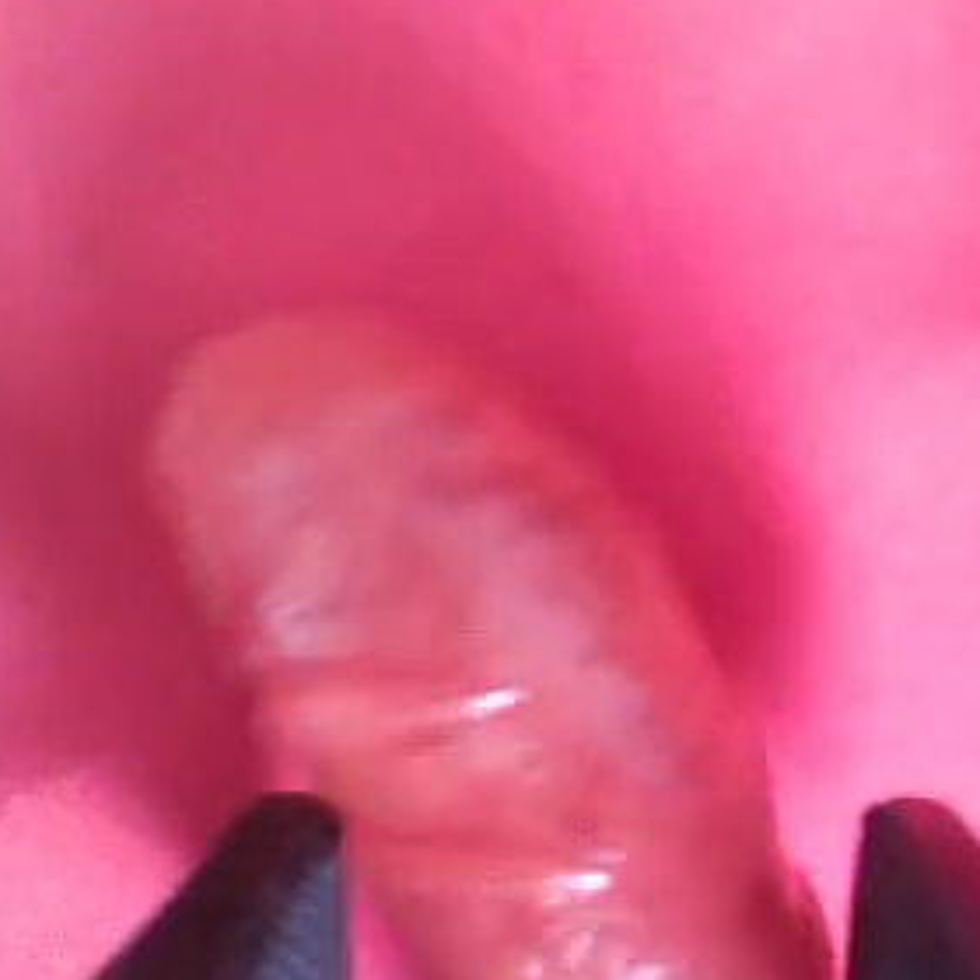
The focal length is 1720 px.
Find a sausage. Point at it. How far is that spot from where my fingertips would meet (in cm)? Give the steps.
Where the fingertips would meet: pixel (612, 927), depth ≈ 12.0 cm
Sausage: pixel (498, 726), depth ≈ 11.0 cm
Forward = object depth − fingertip depth = 11.0 − 12.0 = -1.0 cm
Right of the fingertips ≈ -0.7 cm
Down from the fingertips ≈ -1.6 cm
Straight-line distance = √(forward² + right² + down²) = √((-1.0)² + (-0.7)² + (-1.6)²) = 2.0 cm
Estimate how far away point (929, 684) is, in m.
0.132
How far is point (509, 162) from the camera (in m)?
0.114
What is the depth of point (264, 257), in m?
0.114
